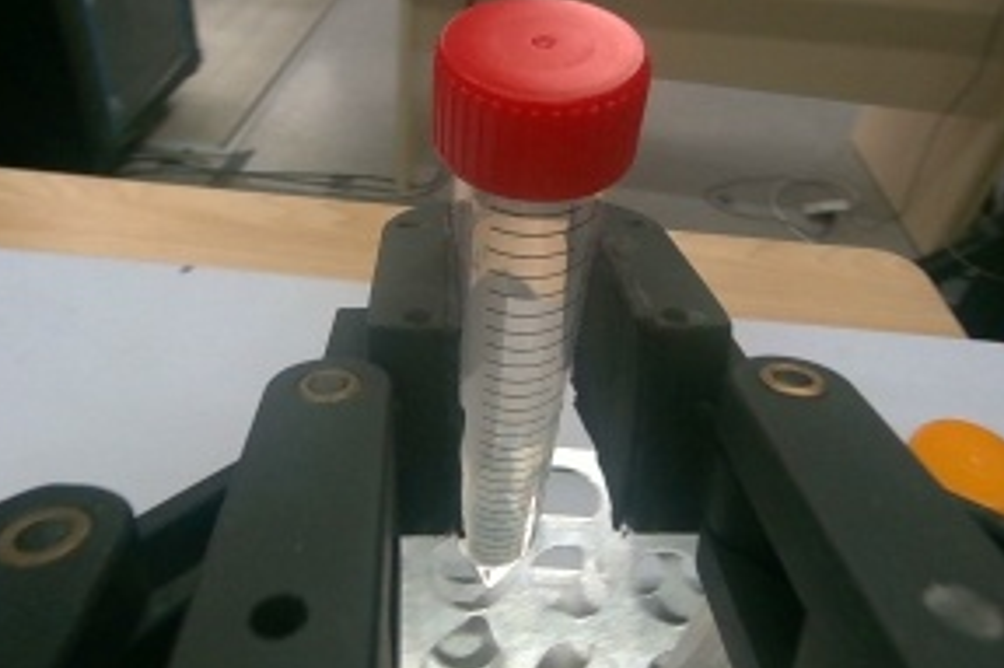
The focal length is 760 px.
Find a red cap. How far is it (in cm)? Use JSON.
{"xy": [540, 57], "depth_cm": 6.8}
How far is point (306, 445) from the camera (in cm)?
6.5
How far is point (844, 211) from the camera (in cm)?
176.5
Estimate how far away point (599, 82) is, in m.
0.066
